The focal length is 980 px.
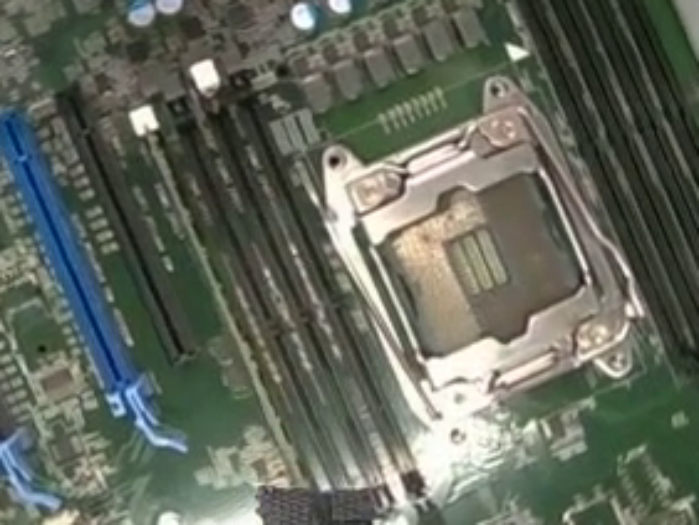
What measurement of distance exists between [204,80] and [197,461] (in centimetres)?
11.9

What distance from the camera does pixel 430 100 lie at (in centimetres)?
31.0

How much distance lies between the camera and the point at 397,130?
0.310 m

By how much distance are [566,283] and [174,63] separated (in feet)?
0.467

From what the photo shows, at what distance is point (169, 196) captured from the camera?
30.2 cm

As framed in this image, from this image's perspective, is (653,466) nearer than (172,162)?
No

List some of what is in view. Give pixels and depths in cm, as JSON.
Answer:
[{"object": "empty processor socket", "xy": [484, 261], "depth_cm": 31.7}]

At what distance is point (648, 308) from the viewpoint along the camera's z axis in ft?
1.064

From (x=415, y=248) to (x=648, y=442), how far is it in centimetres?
9.9

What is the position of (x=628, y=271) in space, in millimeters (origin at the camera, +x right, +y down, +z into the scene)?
(87, 2, 316)

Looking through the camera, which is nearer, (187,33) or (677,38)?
(187,33)

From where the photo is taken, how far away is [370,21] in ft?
1.002

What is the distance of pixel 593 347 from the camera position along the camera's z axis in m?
0.318

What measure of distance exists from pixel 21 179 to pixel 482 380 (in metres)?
0.155

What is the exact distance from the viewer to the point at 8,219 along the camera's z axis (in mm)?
297

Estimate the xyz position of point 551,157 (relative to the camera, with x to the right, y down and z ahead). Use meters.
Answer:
(0.063, -0.034, 0.313)

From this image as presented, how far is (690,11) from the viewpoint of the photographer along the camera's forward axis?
315mm
